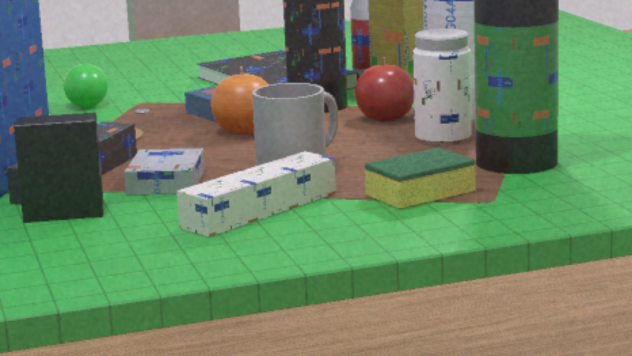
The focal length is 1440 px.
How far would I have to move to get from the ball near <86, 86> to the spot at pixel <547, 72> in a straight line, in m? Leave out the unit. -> 0.64
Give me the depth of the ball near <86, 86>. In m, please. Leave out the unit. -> 1.84
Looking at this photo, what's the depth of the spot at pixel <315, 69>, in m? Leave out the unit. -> 1.77
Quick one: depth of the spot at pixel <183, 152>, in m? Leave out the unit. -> 1.54
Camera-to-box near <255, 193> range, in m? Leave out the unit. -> 1.38
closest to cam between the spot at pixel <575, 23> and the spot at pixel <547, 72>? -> spot at pixel <547, 72>
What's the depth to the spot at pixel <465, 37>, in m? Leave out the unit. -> 1.60
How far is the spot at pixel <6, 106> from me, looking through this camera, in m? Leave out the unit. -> 1.50
